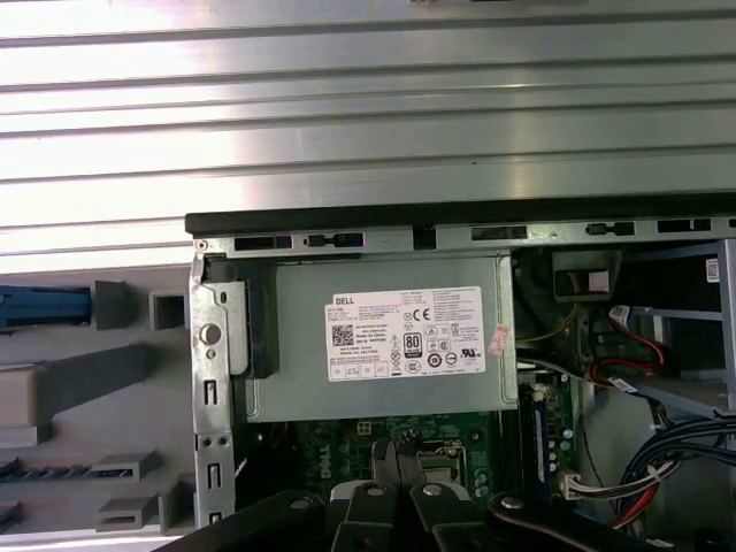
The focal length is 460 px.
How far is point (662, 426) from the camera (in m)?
0.32
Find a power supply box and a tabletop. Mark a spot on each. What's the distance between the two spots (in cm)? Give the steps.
Power supply box: at (403, 334), depth ~ 22.2 cm
Tabletop: at (368, 115), depth ~ 38.5 cm
Gap in the image plane ~ 16.7 cm
Depth gap = 38.5 - 22.2 = 16.3 cm
Straight-line distance = sqrt(gap in the image plane**2 + depth gap**2) = sqrt(16.7**2 + 16.3**2) = 23.3 cm
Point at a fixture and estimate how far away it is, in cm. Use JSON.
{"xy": [69, 392], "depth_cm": 26.3}
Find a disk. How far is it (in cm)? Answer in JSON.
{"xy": [40, 308], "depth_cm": 28.2}
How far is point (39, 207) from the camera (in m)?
0.38
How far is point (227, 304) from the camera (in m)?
0.21
